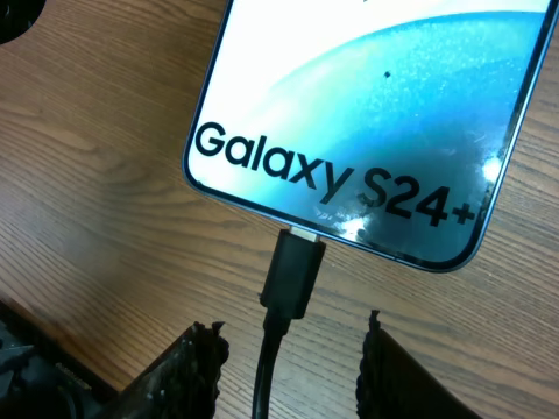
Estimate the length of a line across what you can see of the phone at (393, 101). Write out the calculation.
True size: about 7.4 cm
Endpoints: (216, 42), (513, 142)
Apparent size = sqrt((513 - 216)^2 + (142 - 42)^2) = 313 px
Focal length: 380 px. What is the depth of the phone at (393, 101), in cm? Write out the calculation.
Distance from the camera = focal length * true size / apparent size = 380 * 7.4 / 313 = 9.0 cm
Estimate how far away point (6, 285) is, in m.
0.42
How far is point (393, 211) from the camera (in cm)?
8.2
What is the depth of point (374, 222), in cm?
8.4
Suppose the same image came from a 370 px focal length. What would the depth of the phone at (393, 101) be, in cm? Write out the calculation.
Distance from the camera = focal length * true size / apparent size = 370 * 7.4 / 313 = 8.7 cm
